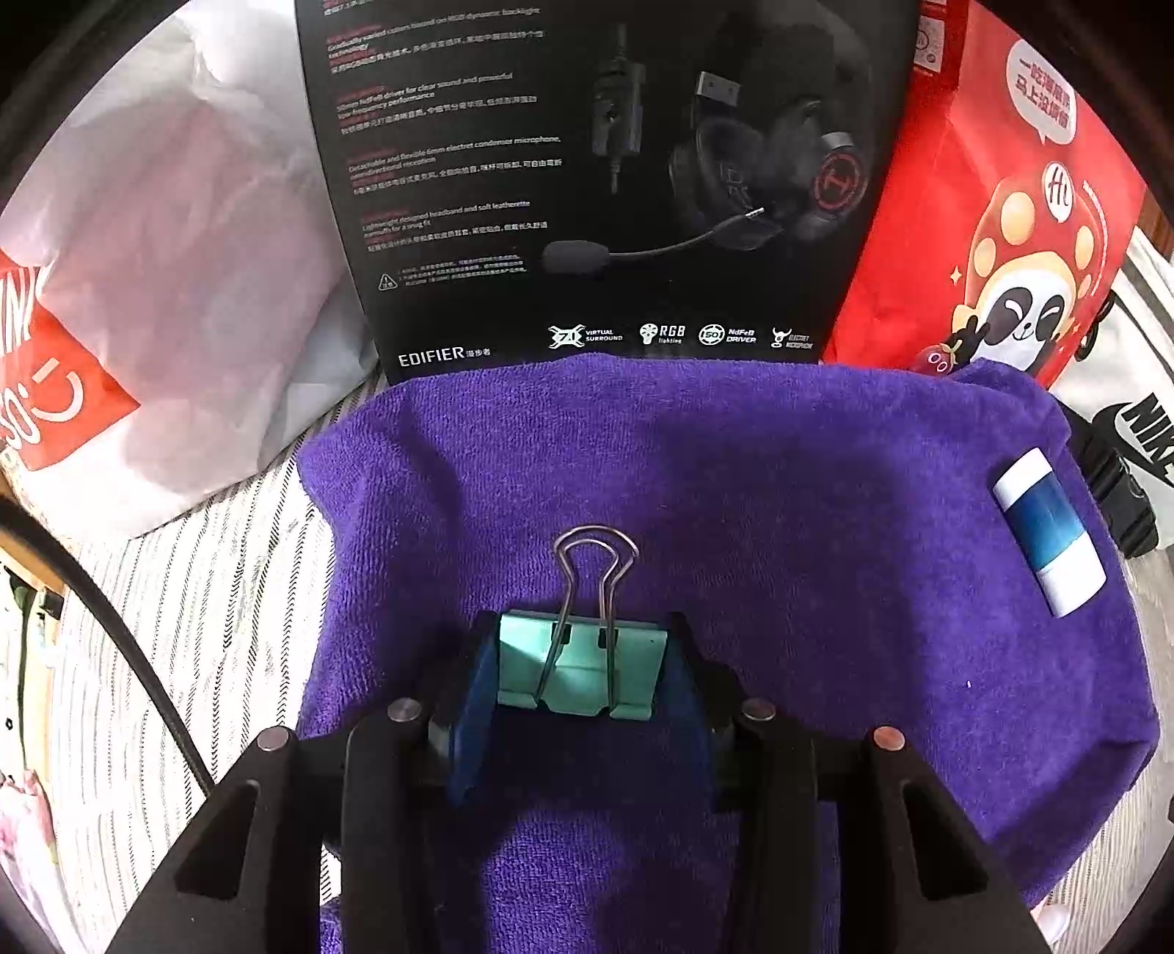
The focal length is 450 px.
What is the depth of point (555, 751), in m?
0.11
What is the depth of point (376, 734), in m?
0.07
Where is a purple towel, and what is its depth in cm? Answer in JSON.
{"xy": [821, 521], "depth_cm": 14.4}
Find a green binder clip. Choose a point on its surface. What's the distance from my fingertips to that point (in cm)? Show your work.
Where the fingertips would meet: at (578, 627), depth ≈ 13.1 cm
Green binder clip: at (569, 664), depth ≈ 10.9 cm
Forward = object depth − fingertip depth = 10.9 − 13.1 = -2.2 cm
Right of the fingertips ≈ -0.2 cm
Down from the fingertips ≈ 0.4 cm
Distance = √(forward² + right² + down²) = √((-2.2)² + (-0.2)² + 0.4²) = 2.2 cm
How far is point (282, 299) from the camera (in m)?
0.12
